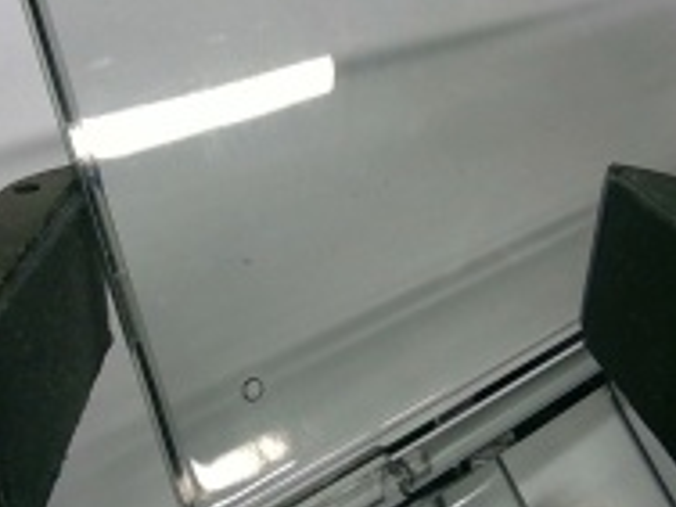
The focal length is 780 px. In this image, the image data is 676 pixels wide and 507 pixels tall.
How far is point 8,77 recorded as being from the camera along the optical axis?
0.154 meters

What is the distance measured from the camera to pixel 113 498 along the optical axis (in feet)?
0.445

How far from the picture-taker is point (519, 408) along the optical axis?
0.126 meters

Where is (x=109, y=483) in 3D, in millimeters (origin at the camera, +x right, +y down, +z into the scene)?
(-41, 41, 136)

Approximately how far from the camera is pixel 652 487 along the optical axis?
18.9 centimetres

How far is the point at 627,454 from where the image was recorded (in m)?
0.189

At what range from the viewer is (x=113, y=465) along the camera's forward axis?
0.451 feet

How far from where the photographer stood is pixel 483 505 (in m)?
0.166

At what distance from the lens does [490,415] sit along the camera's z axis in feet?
0.405

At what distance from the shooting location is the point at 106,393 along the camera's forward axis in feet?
0.464
